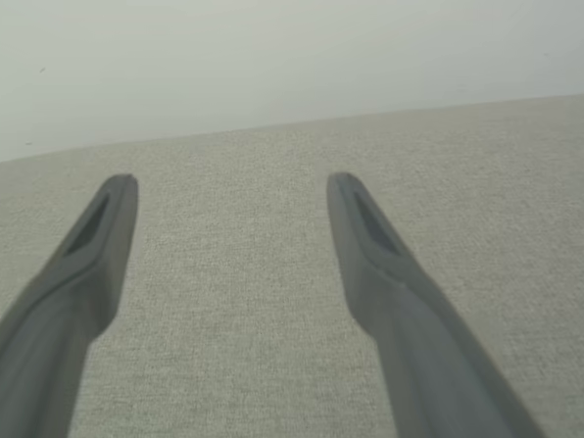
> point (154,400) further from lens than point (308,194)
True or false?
False.
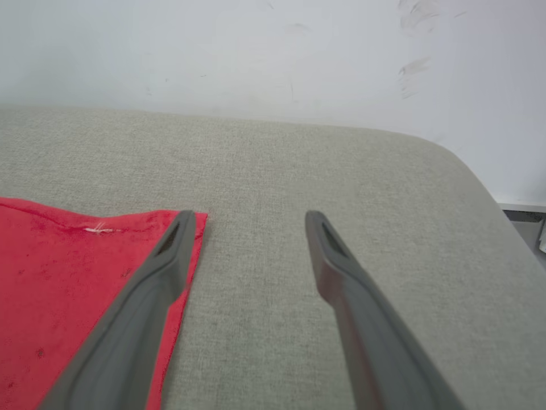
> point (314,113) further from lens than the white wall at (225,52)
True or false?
True.
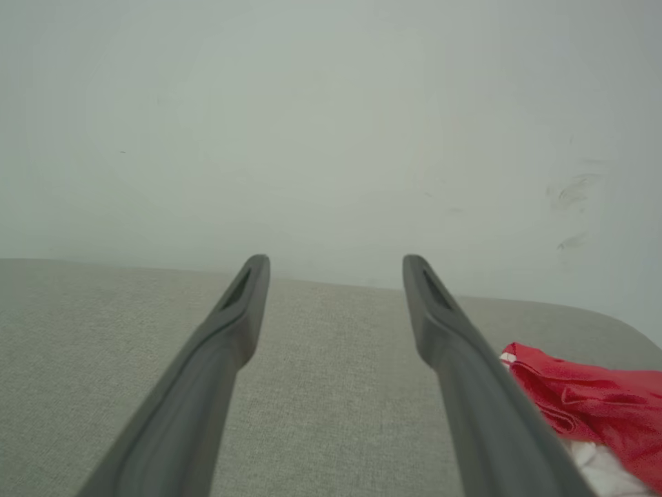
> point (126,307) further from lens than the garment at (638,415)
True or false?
True.
